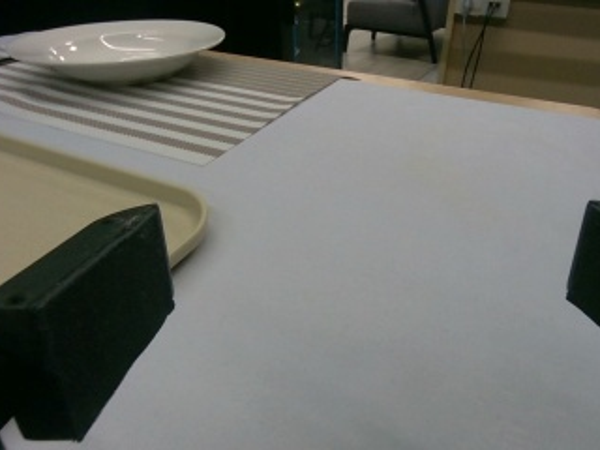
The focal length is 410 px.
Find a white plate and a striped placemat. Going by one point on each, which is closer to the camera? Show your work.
White plate: pixel (158, 42), depth ≈ 50.0 cm
Striped placemat: pixel (184, 117), depth ≈ 35.1 cm
Comparison: 35.1 < 50.0
Answer: striped placemat
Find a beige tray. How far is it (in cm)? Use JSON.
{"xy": [27, 194], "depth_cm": 24.4}
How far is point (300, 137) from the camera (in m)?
0.321
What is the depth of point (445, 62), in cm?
151.0
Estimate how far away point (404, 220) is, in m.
0.234
